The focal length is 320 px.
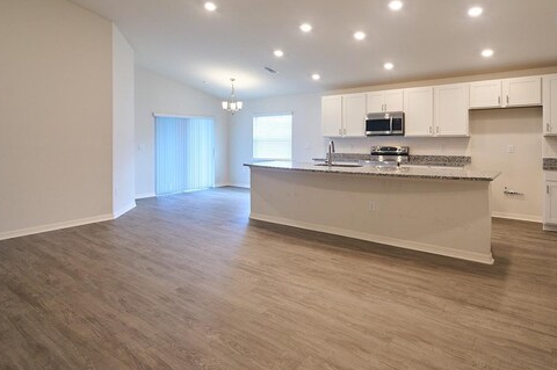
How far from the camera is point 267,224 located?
5059 millimetres

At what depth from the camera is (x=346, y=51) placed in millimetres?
4992

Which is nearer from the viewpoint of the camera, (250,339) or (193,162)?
(250,339)

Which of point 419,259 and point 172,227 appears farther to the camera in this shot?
point 172,227

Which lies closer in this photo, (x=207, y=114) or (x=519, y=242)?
(x=519, y=242)

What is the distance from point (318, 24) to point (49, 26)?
12.6ft

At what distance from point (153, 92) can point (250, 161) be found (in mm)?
3026

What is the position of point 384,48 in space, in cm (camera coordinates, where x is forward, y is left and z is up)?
(465, -164, 211)

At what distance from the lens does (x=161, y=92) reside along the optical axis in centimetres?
799

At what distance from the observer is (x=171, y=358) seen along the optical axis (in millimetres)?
1932

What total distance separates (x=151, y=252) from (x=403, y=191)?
9.93ft

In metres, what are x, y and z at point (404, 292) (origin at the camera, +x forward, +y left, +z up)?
(2.60, -1.06, -0.89)

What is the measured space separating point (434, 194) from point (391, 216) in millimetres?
595

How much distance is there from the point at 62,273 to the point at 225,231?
6.30ft

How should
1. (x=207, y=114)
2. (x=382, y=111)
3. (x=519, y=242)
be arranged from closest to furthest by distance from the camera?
(x=519, y=242)
(x=382, y=111)
(x=207, y=114)

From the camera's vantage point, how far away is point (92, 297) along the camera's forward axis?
8.99 feet

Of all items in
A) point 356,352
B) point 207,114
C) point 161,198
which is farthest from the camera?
point 207,114

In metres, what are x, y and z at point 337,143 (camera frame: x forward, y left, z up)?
(7.14, -1.37, 0.97)

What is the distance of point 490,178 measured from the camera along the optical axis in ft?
9.76

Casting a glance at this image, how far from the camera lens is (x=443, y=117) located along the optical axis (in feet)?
17.2

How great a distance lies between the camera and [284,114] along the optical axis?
27.1 ft

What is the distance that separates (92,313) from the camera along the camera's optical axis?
2.48m

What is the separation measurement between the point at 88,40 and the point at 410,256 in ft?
18.4
